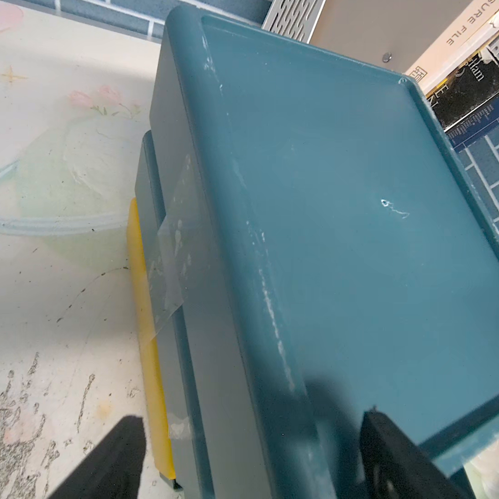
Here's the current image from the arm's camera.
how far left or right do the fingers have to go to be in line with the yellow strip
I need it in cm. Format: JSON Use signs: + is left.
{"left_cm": 6.0}
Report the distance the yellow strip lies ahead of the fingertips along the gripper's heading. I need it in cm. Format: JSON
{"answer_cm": 6.3}
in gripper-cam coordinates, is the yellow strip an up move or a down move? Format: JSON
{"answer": "down"}
